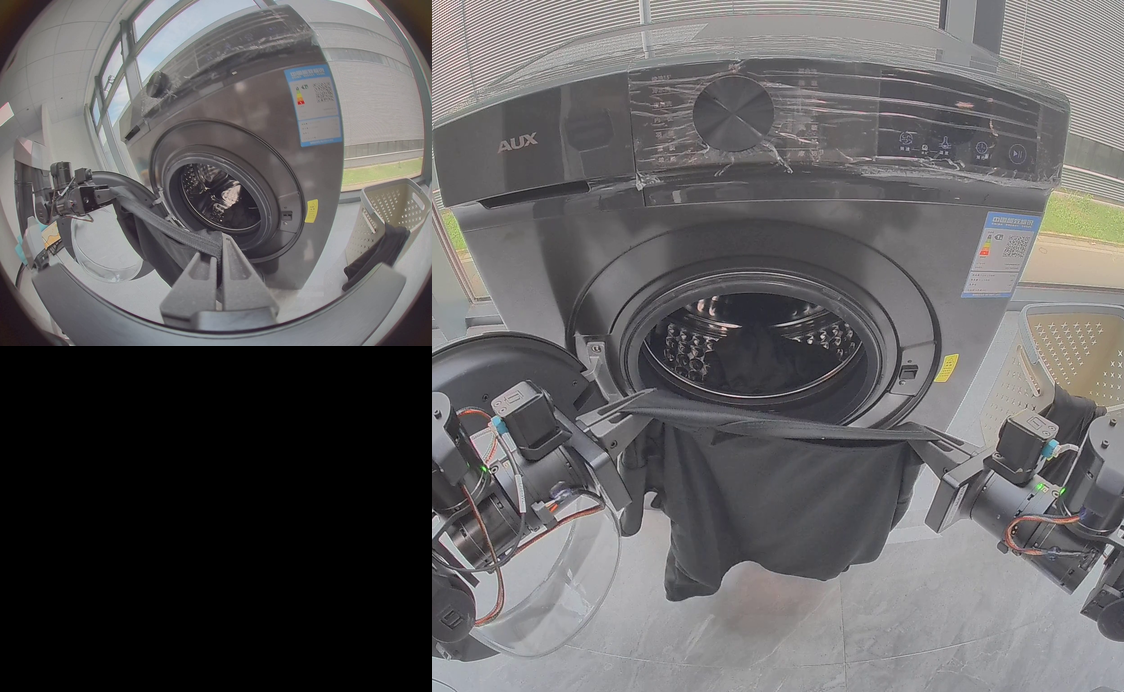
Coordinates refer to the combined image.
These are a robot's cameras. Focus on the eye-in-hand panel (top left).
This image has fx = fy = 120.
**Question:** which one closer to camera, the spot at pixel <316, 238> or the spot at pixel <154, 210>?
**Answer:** It's the spot at pixel <316, 238>.

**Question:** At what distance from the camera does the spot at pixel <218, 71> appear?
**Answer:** 5.6 in or so.

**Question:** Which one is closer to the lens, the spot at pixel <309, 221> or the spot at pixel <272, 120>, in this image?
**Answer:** Looks like the spot at pixel <272, 120>.

